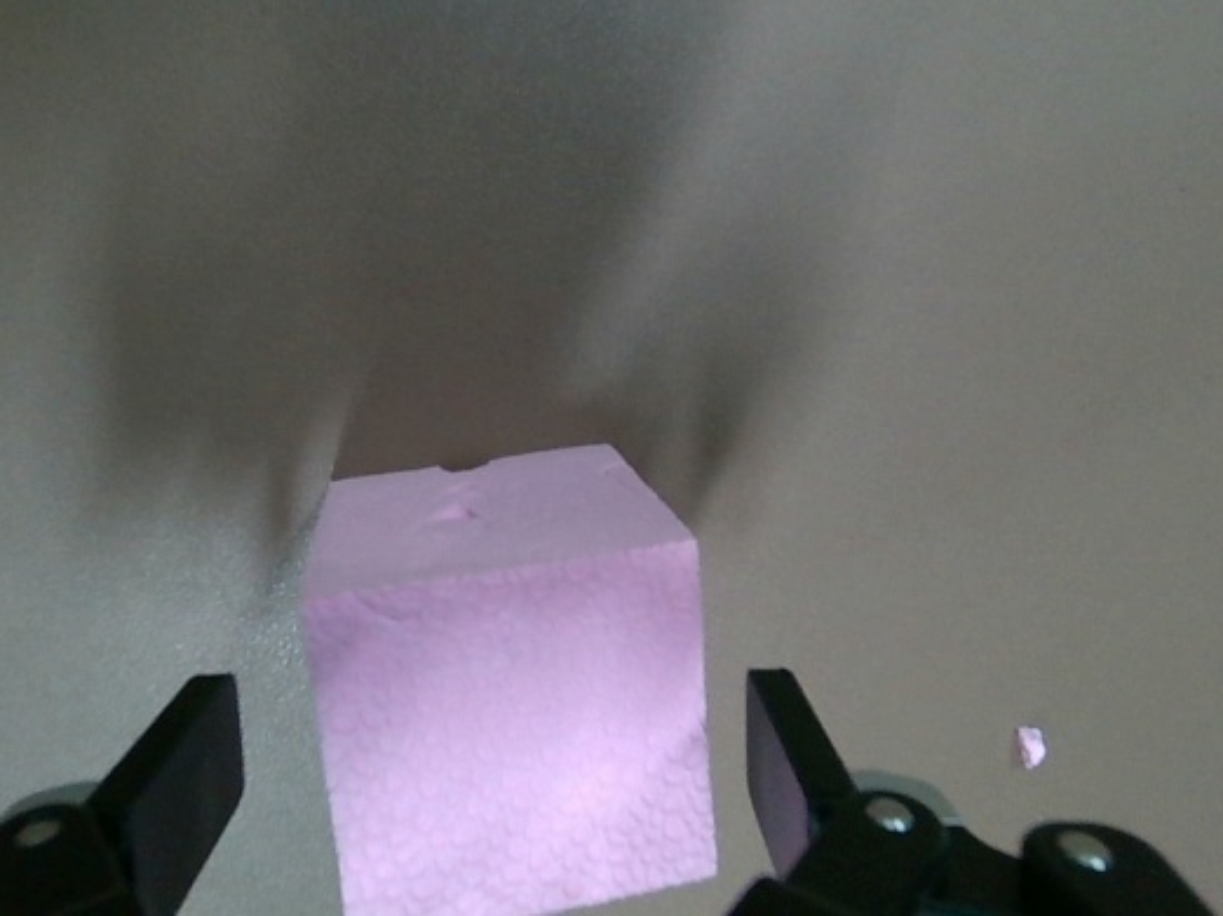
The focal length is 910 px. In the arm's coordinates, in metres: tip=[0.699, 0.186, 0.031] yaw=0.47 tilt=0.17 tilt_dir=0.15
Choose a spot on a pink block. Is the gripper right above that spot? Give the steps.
Pink block: at (505, 609)
Going straight down, the gripper lands at: (494, 686)
Gap right in the image ≈ -0.001 m
Gap up in the image ≈ 0.027 m
Image right, in the arm's axes = (cos(yaw), sin(yaw)) = (cos(0.47), sin(0.47)) = (0.892, 0.453)
Image up, in the arm's axes = (-sin(yaw), cos(yaw)) = (-0.453, 0.892)
Move = gap right × image right + gap up × image up = -0.001 × (0.892, 0.453) + 0.027 × (-0.453, 0.892) = (-0.013, 0.024) m
New position = tip + move = (0.699, 0.186) + (-0.013, 0.024) = (0.686, 0.210) m
Length of the move = √((-0.013)² + 0.024²) = 0.027 m
Lined up (within 0.02 m)? 0.027 ≥ 0.02, so no
